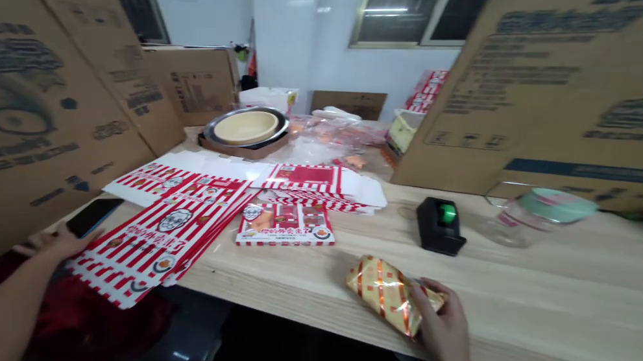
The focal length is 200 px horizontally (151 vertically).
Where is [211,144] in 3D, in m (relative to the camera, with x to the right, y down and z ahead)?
(-0.421, -0.183, 0.713)

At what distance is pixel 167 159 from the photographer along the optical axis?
643mm

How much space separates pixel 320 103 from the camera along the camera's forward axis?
78.26 inches

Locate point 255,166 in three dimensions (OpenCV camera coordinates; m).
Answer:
(-0.216, -0.062, 0.635)

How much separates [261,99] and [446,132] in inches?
29.80

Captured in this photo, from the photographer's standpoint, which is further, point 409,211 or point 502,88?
point 409,211

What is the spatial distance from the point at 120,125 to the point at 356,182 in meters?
0.726

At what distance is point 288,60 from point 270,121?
136.6 cm

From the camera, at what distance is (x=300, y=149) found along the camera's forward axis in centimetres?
79.8

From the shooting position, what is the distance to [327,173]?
1.944 ft

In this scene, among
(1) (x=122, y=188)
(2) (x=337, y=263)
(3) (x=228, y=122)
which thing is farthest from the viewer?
(3) (x=228, y=122)

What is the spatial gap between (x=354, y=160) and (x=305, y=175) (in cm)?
27.6

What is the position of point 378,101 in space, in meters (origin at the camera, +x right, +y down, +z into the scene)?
(0.587, -1.123, 2.221)

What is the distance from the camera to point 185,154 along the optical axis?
0.693 metres

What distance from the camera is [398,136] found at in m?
0.688

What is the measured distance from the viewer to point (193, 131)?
903 millimetres

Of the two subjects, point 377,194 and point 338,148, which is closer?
point 377,194

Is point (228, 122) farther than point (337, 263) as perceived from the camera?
Yes

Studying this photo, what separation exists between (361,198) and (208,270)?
38.5cm

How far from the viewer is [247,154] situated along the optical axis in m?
0.714

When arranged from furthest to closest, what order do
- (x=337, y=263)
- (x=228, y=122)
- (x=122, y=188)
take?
1. (x=228, y=122)
2. (x=122, y=188)
3. (x=337, y=263)

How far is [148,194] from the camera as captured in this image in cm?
49.5

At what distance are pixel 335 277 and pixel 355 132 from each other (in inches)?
29.39
